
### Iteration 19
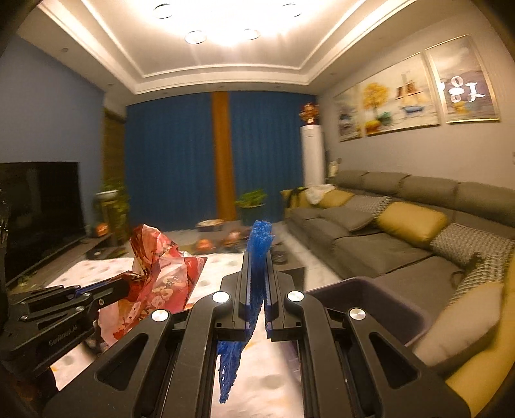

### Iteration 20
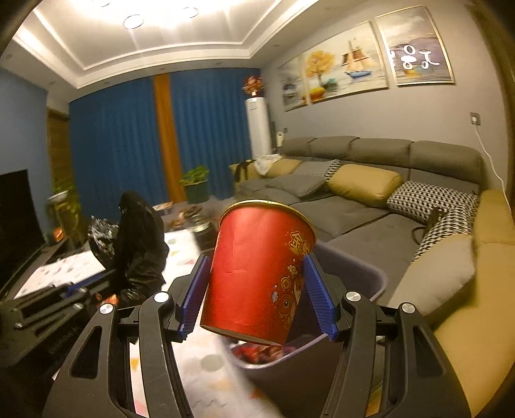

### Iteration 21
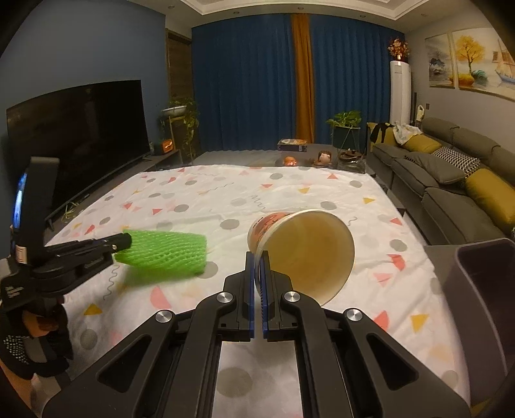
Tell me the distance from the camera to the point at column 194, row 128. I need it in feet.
The image puts the point at column 194, row 128 at a depth of 7.2 ft.
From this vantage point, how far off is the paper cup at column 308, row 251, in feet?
The paper cup at column 308, row 251 appears at a camera distance of 0.5 ft.
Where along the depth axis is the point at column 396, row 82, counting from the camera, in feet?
The point at column 396, row 82 lies at roughly 6.4 ft from the camera.
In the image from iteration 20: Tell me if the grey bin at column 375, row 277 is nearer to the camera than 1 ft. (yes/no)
Yes
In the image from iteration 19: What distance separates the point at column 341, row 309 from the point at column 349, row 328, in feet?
The point at column 341, row 309 and the point at column 349, row 328 are 1.3 ft apart.
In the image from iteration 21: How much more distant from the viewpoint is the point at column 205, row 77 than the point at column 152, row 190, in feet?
Measured from the camera, the point at column 205, row 77 sits behind the point at column 152, row 190 by 7.2 ft.
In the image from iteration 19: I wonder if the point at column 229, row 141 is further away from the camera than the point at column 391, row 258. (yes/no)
Yes
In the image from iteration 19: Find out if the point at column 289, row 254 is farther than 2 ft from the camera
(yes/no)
Yes
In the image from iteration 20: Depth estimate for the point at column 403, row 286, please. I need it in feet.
From where the picture was taken, the point at column 403, row 286 is about 1.3 ft away.
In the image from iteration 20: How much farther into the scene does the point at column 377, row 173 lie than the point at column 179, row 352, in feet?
Behind the point at column 179, row 352, at a greater camera distance, sits the point at column 377, row 173, by 3.6 ft.
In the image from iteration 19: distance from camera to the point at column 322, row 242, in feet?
Along the camera's viewing axis, the point at column 322, row 242 is 5.7 ft out.
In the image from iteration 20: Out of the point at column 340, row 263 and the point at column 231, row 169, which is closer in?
Measured from the camera, the closer of the point at column 340, row 263 and the point at column 231, row 169 is the point at column 340, row 263.
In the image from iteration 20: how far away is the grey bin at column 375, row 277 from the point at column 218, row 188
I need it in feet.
The distance separating the point at column 218, row 188 and the grey bin at column 375, row 277 is roughly 11.0 ft.
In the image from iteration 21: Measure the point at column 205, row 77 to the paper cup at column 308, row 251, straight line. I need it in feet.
The segment joining the point at column 205, row 77 and the paper cup at column 308, row 251 has a length of 11.5 ft.
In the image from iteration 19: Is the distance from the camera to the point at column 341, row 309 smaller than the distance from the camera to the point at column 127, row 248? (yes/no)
Yes
